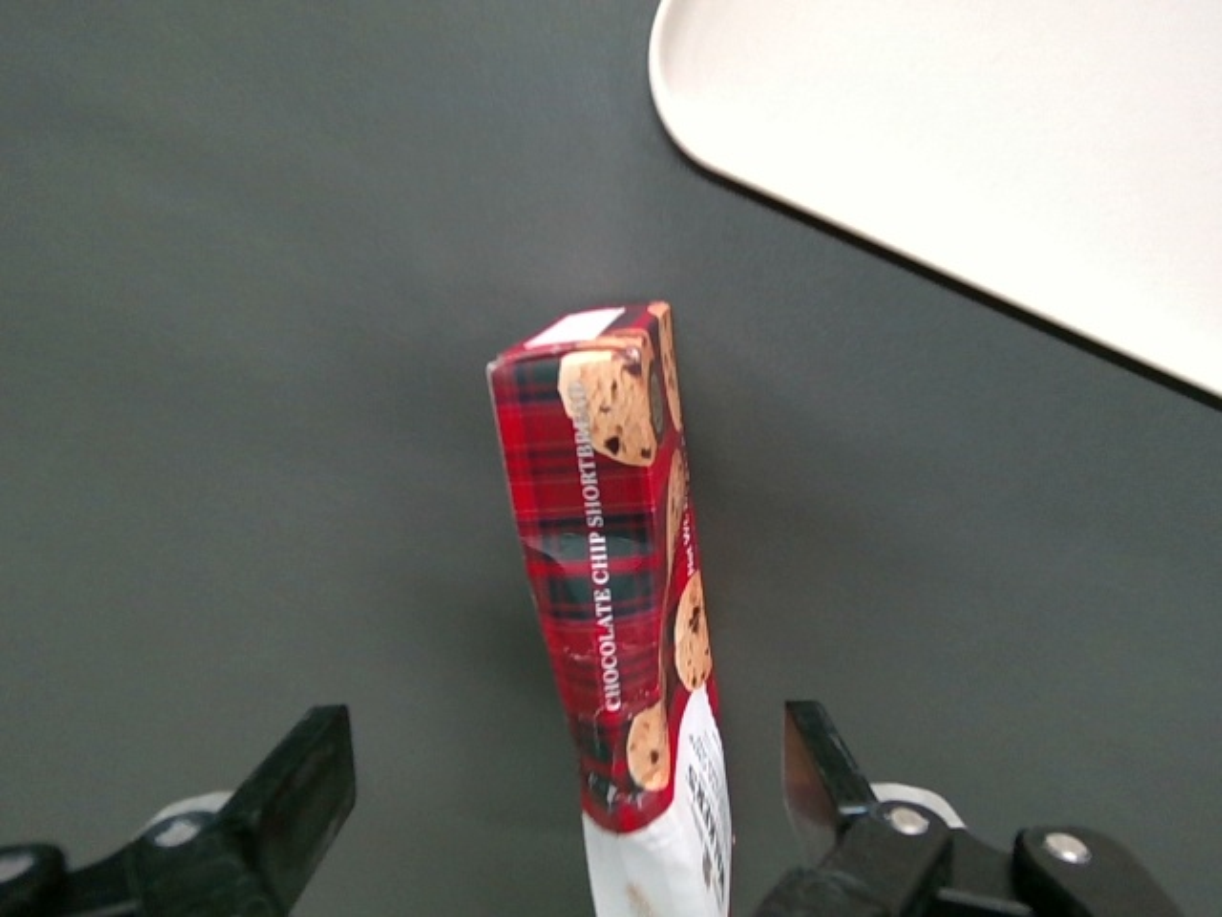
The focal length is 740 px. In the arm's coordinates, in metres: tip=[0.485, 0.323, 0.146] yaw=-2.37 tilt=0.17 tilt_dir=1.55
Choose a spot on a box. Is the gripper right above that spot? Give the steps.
Box: pixel (617, 612)
Going straight down, the gripper lands at: (568, 684)
Error right in the picture ≈ 0.012 m
Error up in the picture ≈ 0.019 m
Picture right, in the arm's axes = (cos(yaw), sin(yaw)) = (cos(-2.37), sin(-2.37)) = (-0.717, -0.697)
Picture up, in the arm's axes = (-sin(yaw), cos(yaw)) = (0.697, -0.717)
Move = error right × picture right + error up × picture up = 0.012 × (-0.717, -0.697) + 0.019 × (0.697, -0.717) = (0.005, -0.022) m
Target = tip + move = (0.485, 0.323) + (0.005, -0.022) = (0.490, 0.301) m
Distance to move = √(0.005² + (-0.022)²) = 0.023 m
Lined up (within 0.02 m)? 0.023 ≥ 0.02, so no
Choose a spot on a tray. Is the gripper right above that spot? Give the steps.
Tray: pixel (993, 153)
Going straight down, the gripper lands at: (568, 684)
Error right in the picture ≈ 0.110 m
Error up in the picture ≈ 0.122 m
Picture right, in the arm's axes = (cos(yaw), sin(yaw)) = (cos(-2.37), sin(-2.37)) = (-0.717, -0.697)
Picture up, in the arm's axes = (-sin(yaw), cos(yaw)) = (0.697, -0.717)
Move = error right × picture right + error up × picture up = 0.110 × (-0.717, -0.697) + 0.122 × (0.697, -0.717) = (0.006, -0.164) m
Target = tip + move = (0.485, 0.323) + (0.006, -0.164) = (0.491, 0.159) m
Distance to move = √(0.006² + (-0.164)²) = 0.164 m
Lined up (within 0.02 m)? 0.164 ≥ 0.02, so no
